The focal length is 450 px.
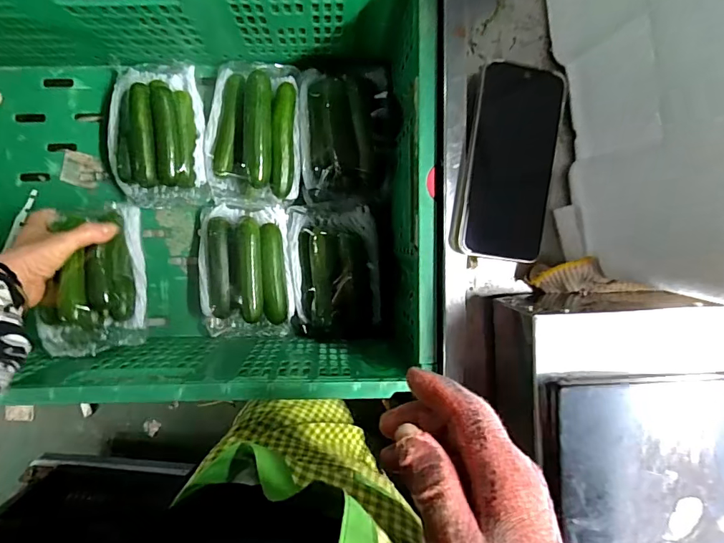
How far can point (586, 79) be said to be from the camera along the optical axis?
0.374 metres

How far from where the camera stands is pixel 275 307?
22.50 inches

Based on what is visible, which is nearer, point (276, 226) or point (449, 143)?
point (449, 143)

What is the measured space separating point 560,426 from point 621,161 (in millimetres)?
200

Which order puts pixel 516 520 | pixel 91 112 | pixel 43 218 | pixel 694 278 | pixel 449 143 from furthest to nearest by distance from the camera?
pixel 91 112 > pixel 43 218 > pixel 449 143 > pixel 694 278 > pixel 516 520

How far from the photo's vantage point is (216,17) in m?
0.528

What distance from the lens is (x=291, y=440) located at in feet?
1.394

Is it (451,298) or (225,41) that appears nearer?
(451,298)

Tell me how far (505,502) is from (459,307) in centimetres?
20.9

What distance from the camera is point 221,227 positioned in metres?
0.569

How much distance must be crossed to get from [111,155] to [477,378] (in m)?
0.508

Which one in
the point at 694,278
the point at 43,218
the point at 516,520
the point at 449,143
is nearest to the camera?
the point at 516,520

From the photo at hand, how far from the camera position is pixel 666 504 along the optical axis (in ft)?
1.060

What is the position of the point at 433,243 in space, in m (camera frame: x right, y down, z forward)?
(0.063, -0.026, 0.411)

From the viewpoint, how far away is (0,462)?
3.866 ft

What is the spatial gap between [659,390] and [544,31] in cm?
30.8

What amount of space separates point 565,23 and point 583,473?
1.143 ft

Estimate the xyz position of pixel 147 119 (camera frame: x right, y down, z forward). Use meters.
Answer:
(-0.258, -0.182, 0.524)

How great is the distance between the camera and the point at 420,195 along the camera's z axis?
0.410 meters

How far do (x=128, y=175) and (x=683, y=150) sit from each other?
0.546m

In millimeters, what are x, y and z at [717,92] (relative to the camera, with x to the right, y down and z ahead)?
(186, -94, 249)

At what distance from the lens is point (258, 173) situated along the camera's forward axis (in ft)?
1.759

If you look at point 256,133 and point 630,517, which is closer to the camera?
point 630,517
